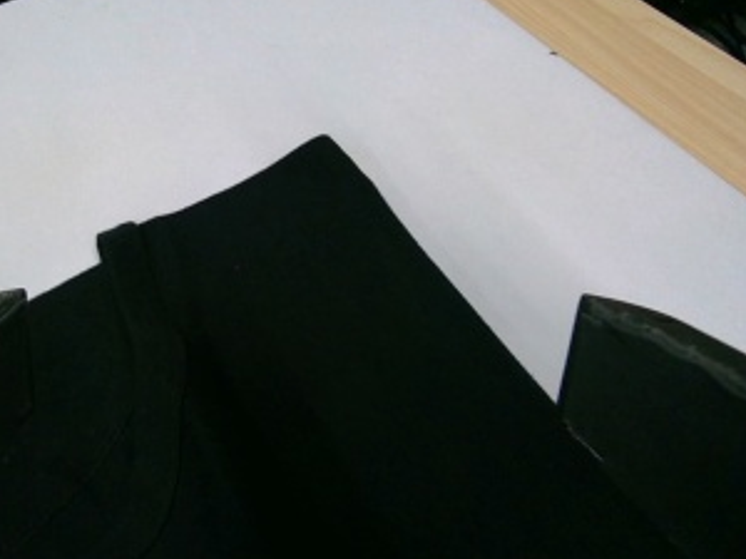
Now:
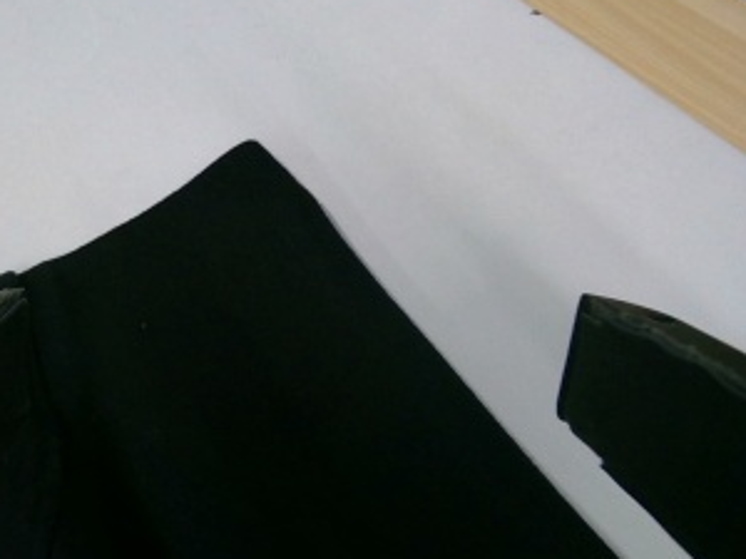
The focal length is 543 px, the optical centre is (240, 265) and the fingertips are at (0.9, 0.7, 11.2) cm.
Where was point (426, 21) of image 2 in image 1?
[464, 54]
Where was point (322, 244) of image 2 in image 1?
[377, 219]
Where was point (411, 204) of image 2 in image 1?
[448, 194]
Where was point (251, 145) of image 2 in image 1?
[324, 139]
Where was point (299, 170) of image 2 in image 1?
[361, 161]
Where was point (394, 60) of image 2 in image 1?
[437, 83]
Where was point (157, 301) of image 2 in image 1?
[247, 250]
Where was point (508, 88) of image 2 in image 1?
[528, 110]
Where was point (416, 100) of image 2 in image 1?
[454, 115]
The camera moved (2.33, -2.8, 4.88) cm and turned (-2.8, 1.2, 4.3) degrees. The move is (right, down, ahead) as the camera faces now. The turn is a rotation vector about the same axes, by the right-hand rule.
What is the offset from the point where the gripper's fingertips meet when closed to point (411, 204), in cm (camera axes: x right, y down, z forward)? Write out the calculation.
Match in image 1: (448, 194)
Lens distortion: small
Without the rotation = (448, 194) rotated by (2.8, -1.2, -4.3) degrees = (430, 152)
Parallax in y = 152 − 204 = -52 px
Pixels from centre = 152 − 265 = -113 px
Depth = (focal length × move down − pixels from centre × move ahead) / parallax = (543 × (-2.8) − (-113) × 4.88) / (-52) = (-1520.4 − (-551.44)) / (-52) = -968.96 / (-52) = 18.6 cm
Right of the camera = (x − centre x) × depth / focal length = (411 − 240) × 18.6 / 543 = 5.9 cm
Down from the camera = (y − centre y) × depth / focal length = (204 − 265) × 18.6 / 543 = -2.1 cm
Offset = (right, down, depth) − fingertips = (5.9, -2.1, 18.6) − (0.9, 0.7, 11.2) = (5.0, -2.8, 7.4) cm
Between the fingers? no
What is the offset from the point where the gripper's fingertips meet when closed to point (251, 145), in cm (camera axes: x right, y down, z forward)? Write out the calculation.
Match in image 1: (324, 139)
Lens distortion: small
Without the rotation = (324, 139) rotated by (2.8, -1.2, -4.3) degrees = (303, 106)
Parallax in x = 303 − 251 = 52 px
Pixels from centre = 303 − 240 = 63 px
Depth = (focal length × move right − pixels from centre × move ahead) / parallax = (543 × 2.33 − 63 × 4.88) / 52 = (1265.19 − 307.44) / 52 = 957.75 / 52 = 18.4 cm
Right of the camera = (x − centre x) × depth / focal length = (251 − 240) × 18.4 / 543 = 0.4 cm
Down from the camera = (y − centre y) × depth / focal length = (145 − 265) × 18.4 / 543 = -4.1 cm
Offset = (right, down, depth) − fingertips = (0.4, -4.1, 18.4) − (0.9, 0.7, 11.2) = (-0.5, -4.8, 7.2) cm
Between the fingers? no
